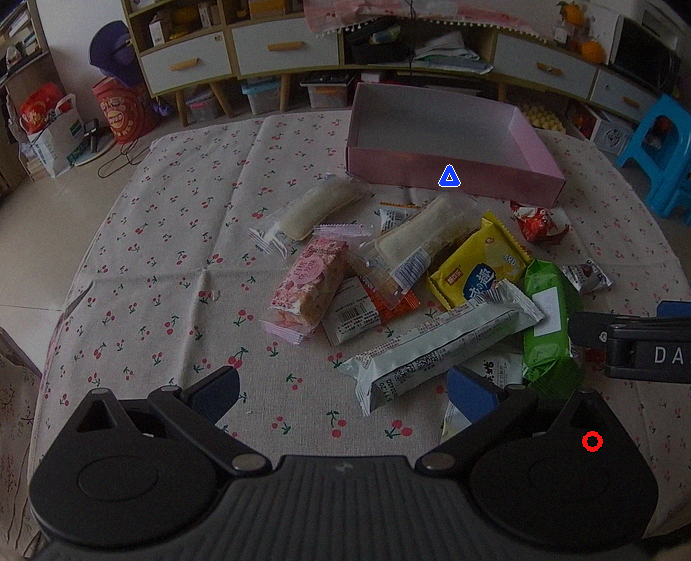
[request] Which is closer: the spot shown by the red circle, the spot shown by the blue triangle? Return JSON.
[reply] {"answer": "spot shown by the red circle"}
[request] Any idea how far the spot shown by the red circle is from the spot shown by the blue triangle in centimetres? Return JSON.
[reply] {"answer_cm": 30.4}
